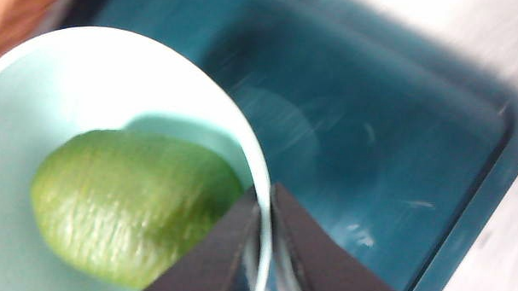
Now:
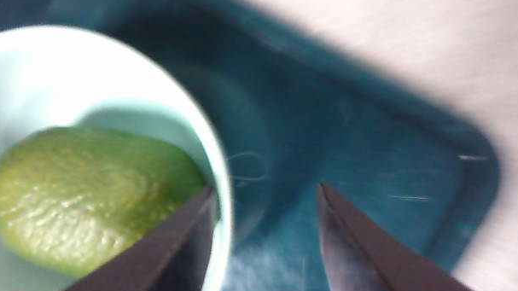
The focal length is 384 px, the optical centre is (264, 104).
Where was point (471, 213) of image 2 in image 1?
[509, 163]
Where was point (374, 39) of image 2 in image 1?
[432, 18]
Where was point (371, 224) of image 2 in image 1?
on the gripper
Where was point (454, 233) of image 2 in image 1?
[494, 179]
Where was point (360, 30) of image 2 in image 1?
[421, 10]
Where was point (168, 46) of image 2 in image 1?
[261, 18]
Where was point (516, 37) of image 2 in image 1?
out of view
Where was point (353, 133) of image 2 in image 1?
[411, 93]
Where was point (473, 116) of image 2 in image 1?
[513, 83]
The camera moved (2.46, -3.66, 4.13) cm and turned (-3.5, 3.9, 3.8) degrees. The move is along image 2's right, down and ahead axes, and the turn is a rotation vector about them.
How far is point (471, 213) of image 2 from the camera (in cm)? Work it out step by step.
In image 1: (509, 163)
Lens distortion: small
Corrected for the turn = (509, 163) rotated by (3.5, -3.9, -3.8) degrees = (475, 123)
Disparity in y = 123 - 213 = -90 px
Pixels from centre = 123 - 104 = 19 px
Depth = (focal length · move down - pixels from centre · move ahead) / disparity = (384 · (-3.66) - 19 · 4.13) / (-90) = (-1405.44 - 78.47) / (-90) = -1483.91 / (-90) = 16.5 cm
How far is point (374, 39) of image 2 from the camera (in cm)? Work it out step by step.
In image 1: (432, 18)
Lens distortion: small
Corrected for the turn = (432, 18) rotated by (3.5, -3.9, -3.8) degrees = (397, -14)
Disparity in y = -14 - 39 = -53 px
Pixels from centre = -14 - 104 = -118 px
Depth = (focal length · move down - pixels from centre · move ahead) / disparity = (384 · (-3.66) - (-118) · 4.13) / (-53) = (-1405.44 - (-487.34)) / (-53) = -918.1 / (-53) = 17.3 cm
